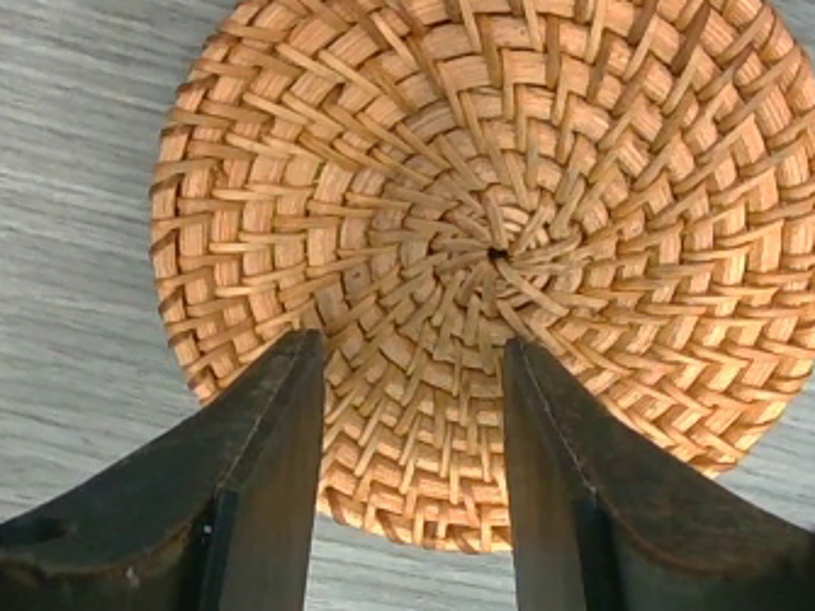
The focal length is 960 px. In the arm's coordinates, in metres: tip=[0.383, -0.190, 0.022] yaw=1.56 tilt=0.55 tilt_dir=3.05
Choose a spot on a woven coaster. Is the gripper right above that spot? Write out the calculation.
Woven coaster: at (485, 120)
Where the gripper would land: (409, 350)
Gap right in the image ≈ 0.011 m
Gap up in the image ≈ 0.037 m
Image right, in the arm's axes = (cos(yaw), sin(yaw)) = (cos(1.56), sin(1.56)) = (0.011, 1.000)
Image up, in the arm's axes = (-sin(yaw), cos(yaw)) = (-1.000, 0.011)
Move = gap right × image right + gap up × image up = 0.011 × (0.011, 1.000) + 0.037 × (-1.000, 0.011) = (-0.037, 0.011) m
Target = tip + move = (0.383, -0.190) + (-0.037, 0.011) = (0.346, -0.179) m
Length of the move = √((-0.037)² + 0.011²) = 0.039 m
Lined up (within 0.02 m)? 0.039 ≥ 0.02, so no
